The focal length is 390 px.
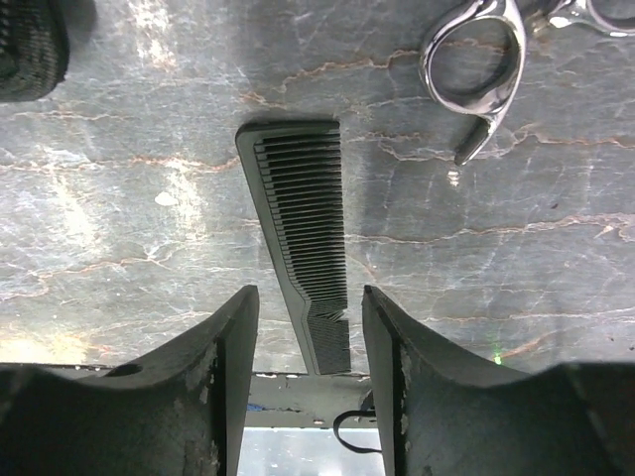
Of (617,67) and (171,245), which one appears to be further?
(171,245)

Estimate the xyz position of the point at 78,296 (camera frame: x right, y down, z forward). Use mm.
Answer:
(-106, 26, 173)

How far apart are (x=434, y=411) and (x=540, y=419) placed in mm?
26

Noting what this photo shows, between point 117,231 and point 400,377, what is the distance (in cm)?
10.9

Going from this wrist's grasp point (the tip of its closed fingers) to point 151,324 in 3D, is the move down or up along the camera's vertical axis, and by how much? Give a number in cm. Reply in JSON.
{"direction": "down", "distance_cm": 2.3}

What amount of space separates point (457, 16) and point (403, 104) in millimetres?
25

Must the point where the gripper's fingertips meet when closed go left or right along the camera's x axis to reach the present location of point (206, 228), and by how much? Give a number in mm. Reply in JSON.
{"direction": "left", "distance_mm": 37}

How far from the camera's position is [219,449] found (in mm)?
88

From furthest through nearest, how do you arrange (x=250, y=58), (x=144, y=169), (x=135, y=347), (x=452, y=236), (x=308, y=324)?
(x=135, y=347) → (x=308, y=324) → (x=452, y=236) → (x=144, y=169) → (x=250, y=58)

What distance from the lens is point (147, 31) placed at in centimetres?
8.6

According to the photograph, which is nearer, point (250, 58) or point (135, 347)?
point (250, 58)

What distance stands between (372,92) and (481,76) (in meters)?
0.027

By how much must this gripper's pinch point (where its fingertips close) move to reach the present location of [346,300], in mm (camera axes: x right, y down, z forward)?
(16, 8, 28)

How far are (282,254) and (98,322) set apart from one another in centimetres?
11.1

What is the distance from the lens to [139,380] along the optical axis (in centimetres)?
6.3

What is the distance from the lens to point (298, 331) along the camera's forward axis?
201mm

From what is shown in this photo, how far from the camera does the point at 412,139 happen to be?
0.361ft

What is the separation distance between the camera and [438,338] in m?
0.094

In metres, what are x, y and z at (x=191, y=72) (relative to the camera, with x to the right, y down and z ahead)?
(-0.030, -0.040, 0.094)

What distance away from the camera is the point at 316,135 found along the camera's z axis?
4.21 inches

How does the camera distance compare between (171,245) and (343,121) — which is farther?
(171,245)

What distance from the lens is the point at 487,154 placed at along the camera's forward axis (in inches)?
4.51

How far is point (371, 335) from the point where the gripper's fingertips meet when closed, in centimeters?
3.1

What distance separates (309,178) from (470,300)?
109mm

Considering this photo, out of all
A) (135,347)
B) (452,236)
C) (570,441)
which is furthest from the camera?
(135,347)

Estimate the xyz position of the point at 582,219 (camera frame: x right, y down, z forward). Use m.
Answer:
(0.096, -0.007, 0.138)

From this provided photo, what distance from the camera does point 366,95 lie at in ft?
0.326
